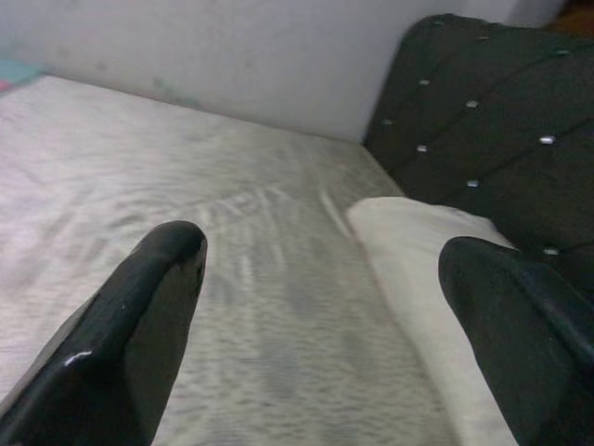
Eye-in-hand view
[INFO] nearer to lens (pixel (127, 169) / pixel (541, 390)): pixel (541, 390)
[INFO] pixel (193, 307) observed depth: 9.6cm
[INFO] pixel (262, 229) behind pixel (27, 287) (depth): 30.4cm
